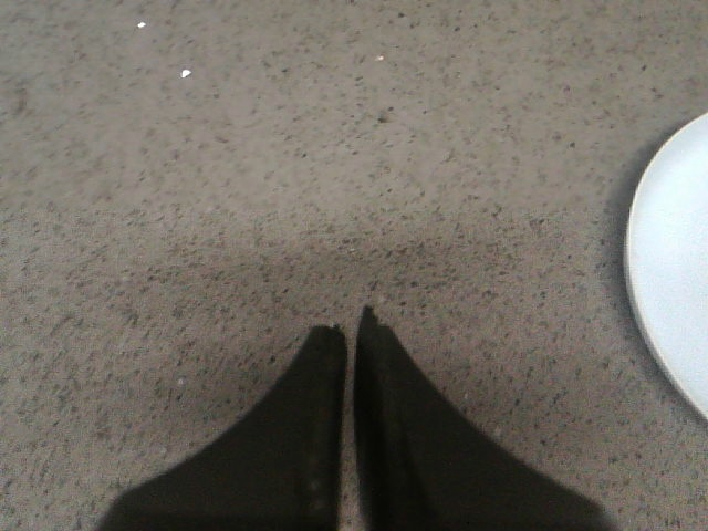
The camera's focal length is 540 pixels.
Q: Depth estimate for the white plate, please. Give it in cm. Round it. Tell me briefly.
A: Somewhere near 26 cm.
